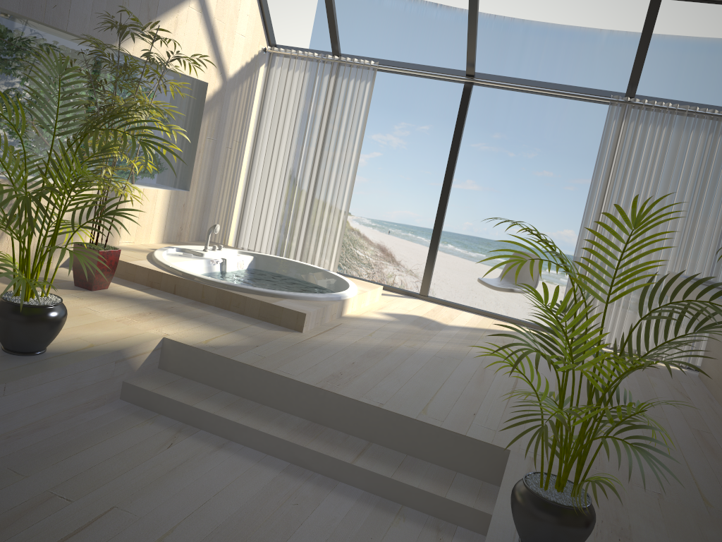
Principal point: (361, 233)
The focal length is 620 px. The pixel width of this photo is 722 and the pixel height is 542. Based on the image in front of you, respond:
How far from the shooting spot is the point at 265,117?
6.31 meters

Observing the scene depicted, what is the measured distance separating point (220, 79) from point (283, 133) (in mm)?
845

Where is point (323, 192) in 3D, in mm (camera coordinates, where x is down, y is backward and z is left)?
(-402, -6101, 362)

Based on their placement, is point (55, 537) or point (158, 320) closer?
point (55, 537)

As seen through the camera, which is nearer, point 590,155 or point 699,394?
point 699,394

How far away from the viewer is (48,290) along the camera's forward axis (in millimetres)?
2779

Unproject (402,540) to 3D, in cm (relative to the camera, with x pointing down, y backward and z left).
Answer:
(115, -234, -16)

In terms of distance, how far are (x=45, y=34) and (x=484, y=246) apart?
13087mm

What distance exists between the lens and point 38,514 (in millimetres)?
2071

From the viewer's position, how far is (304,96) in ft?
20.2

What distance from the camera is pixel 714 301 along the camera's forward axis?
10.9ft

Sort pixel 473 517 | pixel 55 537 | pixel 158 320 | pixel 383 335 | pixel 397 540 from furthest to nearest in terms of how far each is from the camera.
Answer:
pixel 383 335 > pixel 158 320 > pixel 473 517 > pixel 397 540 > pixel 55 537

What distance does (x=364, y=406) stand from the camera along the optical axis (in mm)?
2933

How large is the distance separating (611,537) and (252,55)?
5.17m

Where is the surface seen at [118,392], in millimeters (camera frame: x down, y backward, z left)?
(775, -3042, 1180)

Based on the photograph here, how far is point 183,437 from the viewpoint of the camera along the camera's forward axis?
2.81 m

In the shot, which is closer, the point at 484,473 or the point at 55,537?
the point at 55,537

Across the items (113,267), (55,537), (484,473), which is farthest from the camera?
(113,267)

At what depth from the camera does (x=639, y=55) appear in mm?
4970

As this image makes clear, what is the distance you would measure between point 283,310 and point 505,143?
12631 millimetres

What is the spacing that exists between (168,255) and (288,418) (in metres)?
2.30

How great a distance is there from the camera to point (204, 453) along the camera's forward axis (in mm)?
2697

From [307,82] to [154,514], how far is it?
4660 mm
